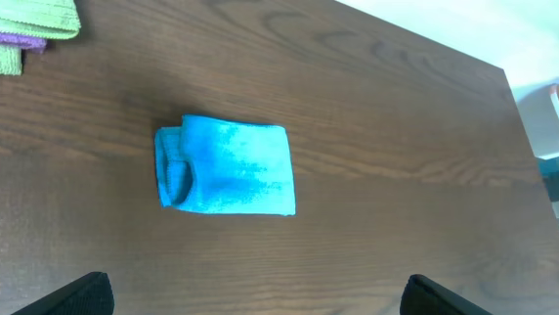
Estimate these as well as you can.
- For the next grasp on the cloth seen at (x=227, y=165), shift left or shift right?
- For the cloth seen at (x=227, y=165), it's left.
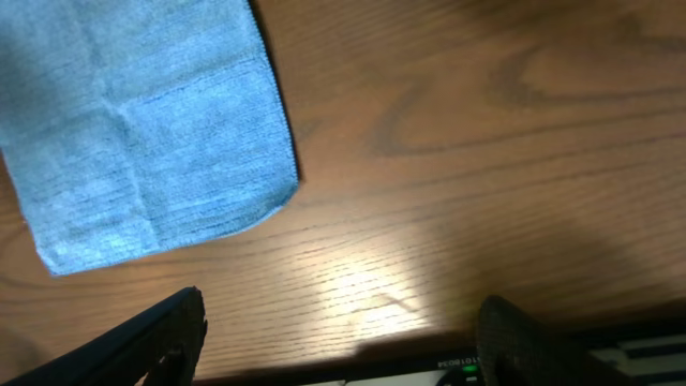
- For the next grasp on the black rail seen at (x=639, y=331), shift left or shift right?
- For the black rail seen at (x=639, y=331), it's right.
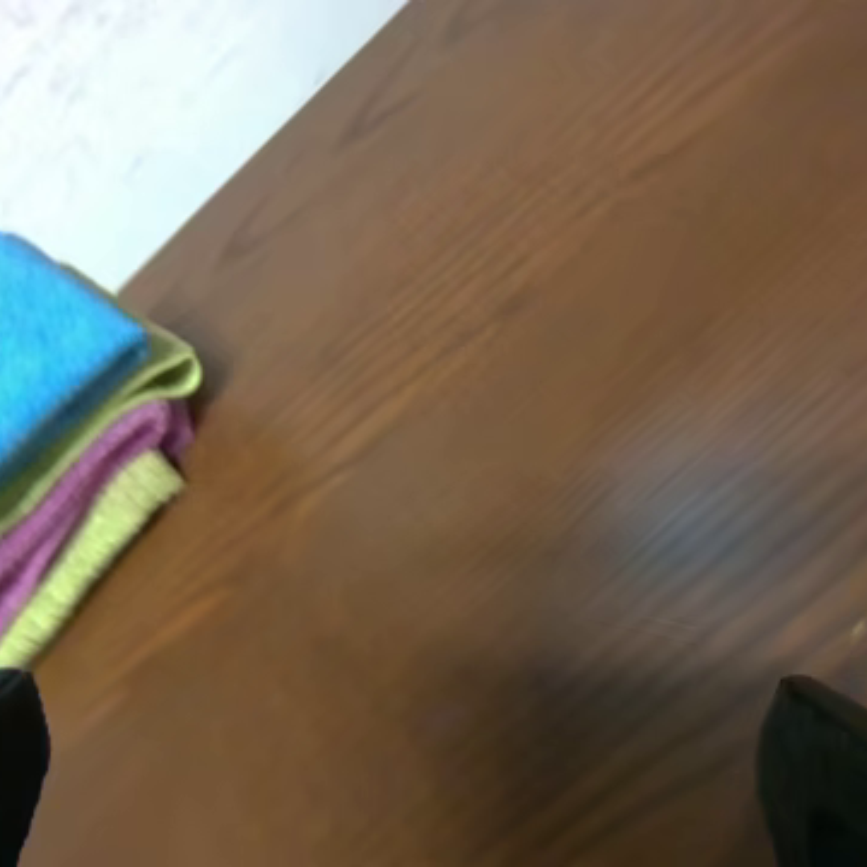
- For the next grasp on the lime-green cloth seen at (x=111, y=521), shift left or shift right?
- For the lime-green cloth seen at (x=111, y=521), it's left.
